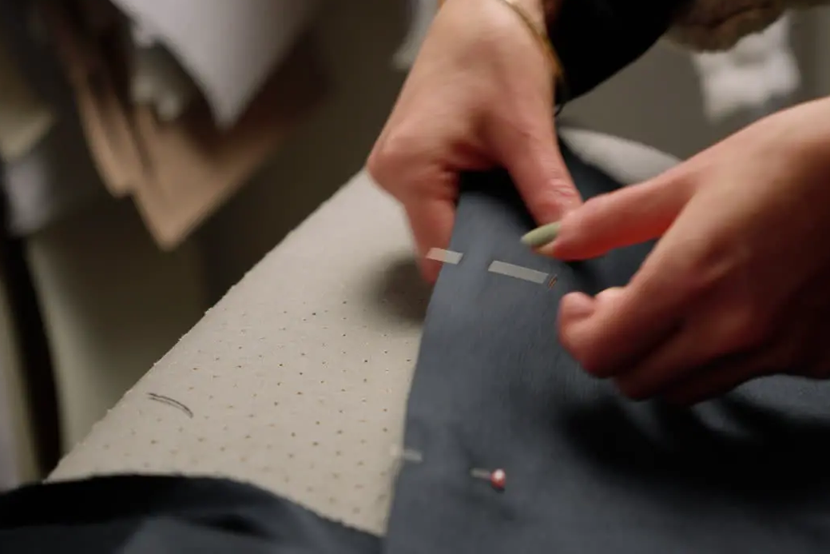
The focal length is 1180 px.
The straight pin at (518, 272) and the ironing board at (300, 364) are 100 mm apart.
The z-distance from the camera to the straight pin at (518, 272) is 504 mm.
